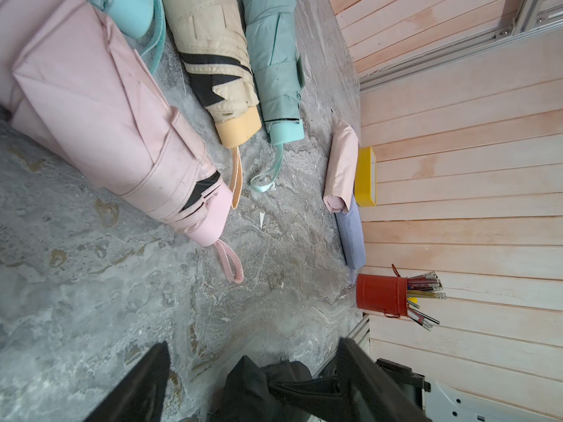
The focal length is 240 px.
Q1. depth of the spot at (184, 355)
A. 17 cm
B. 9 cm
A1. A.

Q2. Guess how far the spot at (134, 393) is from the lens.
A. 4 cm
B. 6 cm
A2. B.

Q3. Which one's further back, the spot at (92, 106) or the spot at (532, 252)?
A. the spot at (532, 252)
B. the spot at (92, 106)
A3. A.

Q4. From the camera, how far is the spot at (56, 185)?
A. 11 cm
B. 5 cm
C. 3 cm
D. 7 cm
A4. A.

Q5. Work out which of the spot at (234, 323) and the spot at (87, 81) is closer to the camera.
A. the spot at (87, 81)
B. the spot at (234, 323)
A5. A.

Q6. Please compute the straight-line distance between the spot at (87, 81) and the spot at (234, 323).
A. 13 cm
B. 21 cm
A6. B.

